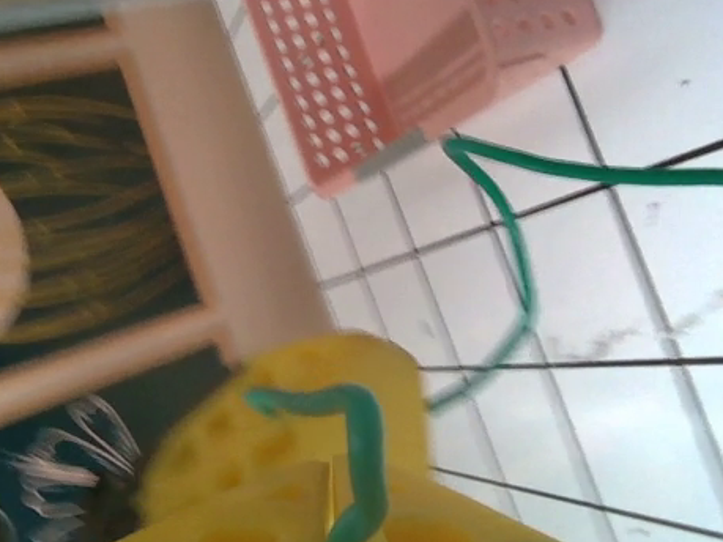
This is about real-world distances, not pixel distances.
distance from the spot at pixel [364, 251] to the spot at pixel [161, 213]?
Approx. 0.274 meters.
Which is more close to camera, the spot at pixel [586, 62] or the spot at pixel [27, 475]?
The spot at pixel [586, 62].
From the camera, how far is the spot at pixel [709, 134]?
Approx. 0.286 meters.
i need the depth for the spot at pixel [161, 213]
Approx. 0.714 meters.
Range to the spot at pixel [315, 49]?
Approx. 0.461 meters.
